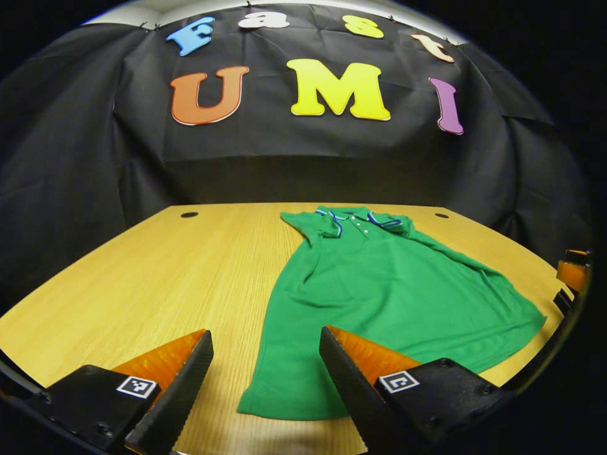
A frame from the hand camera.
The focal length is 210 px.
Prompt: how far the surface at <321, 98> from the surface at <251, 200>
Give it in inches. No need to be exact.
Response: 18in

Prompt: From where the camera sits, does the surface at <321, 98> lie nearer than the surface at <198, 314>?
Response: no

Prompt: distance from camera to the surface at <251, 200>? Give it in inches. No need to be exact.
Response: 26in

